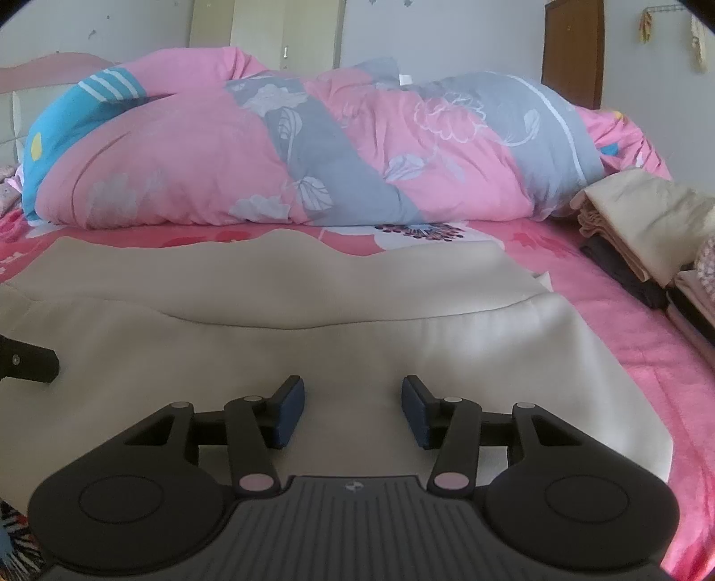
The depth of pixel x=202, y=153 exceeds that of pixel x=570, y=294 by 6.9 centimeters.
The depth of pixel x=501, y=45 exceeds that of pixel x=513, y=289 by 160.6 centimeters.
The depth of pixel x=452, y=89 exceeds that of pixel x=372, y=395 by 30.5 centimeters.
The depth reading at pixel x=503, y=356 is 16.5 centimeters.
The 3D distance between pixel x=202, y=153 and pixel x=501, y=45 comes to 270.9 centimeters.
